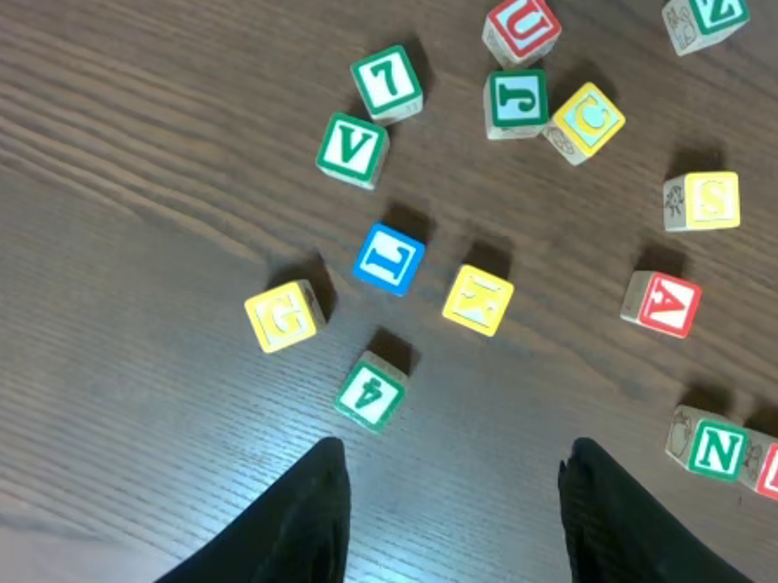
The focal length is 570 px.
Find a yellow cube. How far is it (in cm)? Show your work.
Pixel: (475, 306)
Edge pixels: (452, 289), (505, 312)
Apparent size = √((505 − 452)² + (312 − 289)²) = 58 px
Real size ≈ 3.0 cm
Distance from the camera = focal length × real size / apparent size = 570 × 3.0 / 58 = 29.5 cm
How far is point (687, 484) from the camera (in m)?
0.337
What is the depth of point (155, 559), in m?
0.324
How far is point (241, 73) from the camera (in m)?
0.322
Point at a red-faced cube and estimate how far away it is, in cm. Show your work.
Pixel: (522, 30)
Edge pixels: (502, 4), (538, 57)
Apparent size = √((538 − 502)² + (57 − 4)²) = 64 px
Real size ≈ 3.4 cm
Distance from the camera = focal length × real size / apparent size = 570 × 3.4 / 64 = 30.3 cm
